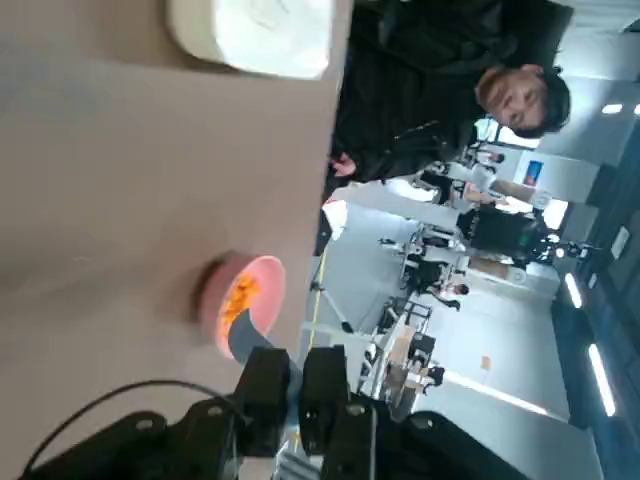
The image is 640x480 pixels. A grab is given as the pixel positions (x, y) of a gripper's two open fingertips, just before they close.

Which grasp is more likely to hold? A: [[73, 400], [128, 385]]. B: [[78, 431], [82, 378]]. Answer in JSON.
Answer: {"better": "B", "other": "too_narrow"}

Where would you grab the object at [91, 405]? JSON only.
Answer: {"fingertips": [[96, 408], [105, 379]]}

